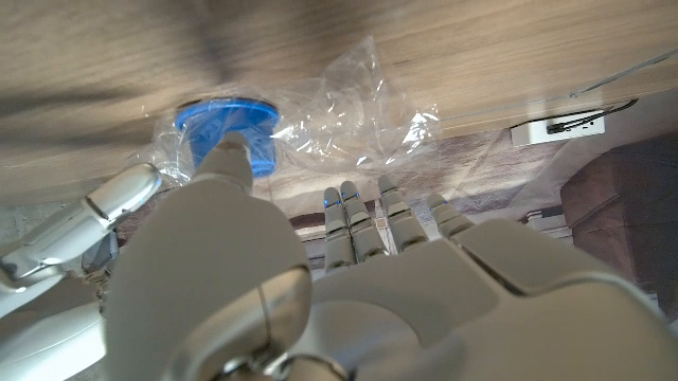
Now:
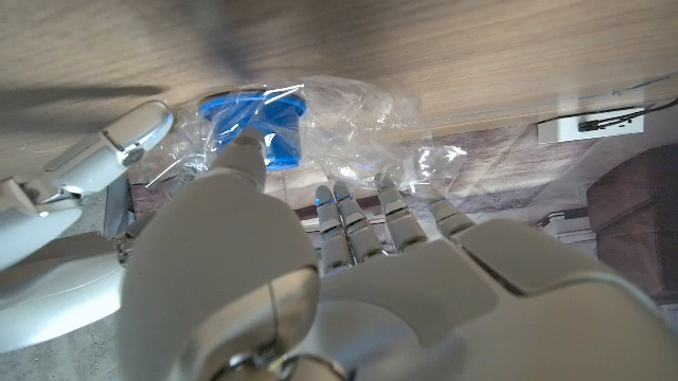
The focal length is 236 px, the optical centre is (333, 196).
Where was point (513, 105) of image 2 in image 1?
[483, 109]
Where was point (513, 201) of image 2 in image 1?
[493, 202]
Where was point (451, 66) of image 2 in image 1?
[416, 69]
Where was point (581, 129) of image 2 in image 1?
[549, 132]
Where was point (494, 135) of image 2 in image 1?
[471, 141]
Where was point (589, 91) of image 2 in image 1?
[549, 94]
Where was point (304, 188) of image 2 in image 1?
[292, 199]
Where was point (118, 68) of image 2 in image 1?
[92, 72]
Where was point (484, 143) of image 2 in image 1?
[463, 148]
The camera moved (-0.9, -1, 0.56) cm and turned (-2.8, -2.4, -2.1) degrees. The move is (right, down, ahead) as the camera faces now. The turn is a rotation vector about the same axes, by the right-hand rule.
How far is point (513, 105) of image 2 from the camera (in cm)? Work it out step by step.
In image 1: (483, 109)
Lens distortion: small, but non-square pixels can throw off triangulation
Estimated depth ≈ 31.5 cm
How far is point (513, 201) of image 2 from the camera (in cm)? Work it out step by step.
In image 1: (493, 202)
Lens distortion: small
Without the rotation = (493, 202) rotated by (2.8, 2.4, 2.1) degrees = (508, 197)
Parallax in x = 508 - 513 = -5 px, too small to triangulate
Estimated depth ≈ 56.2 cm
